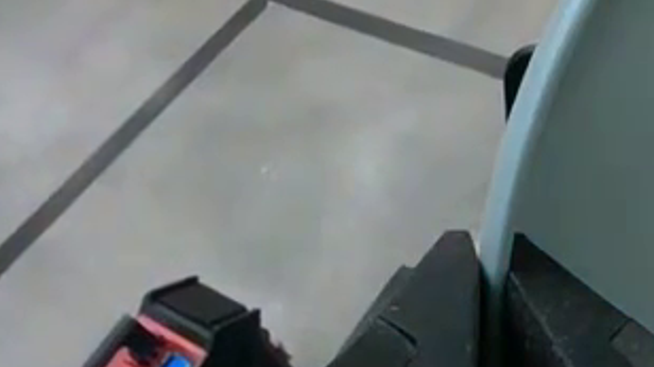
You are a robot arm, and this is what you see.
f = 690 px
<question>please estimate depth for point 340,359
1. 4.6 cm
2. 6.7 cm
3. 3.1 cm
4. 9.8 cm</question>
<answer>2.</answer>
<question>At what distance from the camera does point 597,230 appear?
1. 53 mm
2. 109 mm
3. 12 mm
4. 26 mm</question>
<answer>2.</answer>
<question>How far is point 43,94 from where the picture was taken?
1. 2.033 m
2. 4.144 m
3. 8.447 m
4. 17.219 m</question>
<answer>1.</answer>
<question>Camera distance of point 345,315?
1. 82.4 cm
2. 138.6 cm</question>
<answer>2.</answer>
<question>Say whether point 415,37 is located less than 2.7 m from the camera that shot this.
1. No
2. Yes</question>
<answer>2.</answer>
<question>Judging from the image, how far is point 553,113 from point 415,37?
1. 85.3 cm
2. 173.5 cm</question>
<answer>2.</answer>
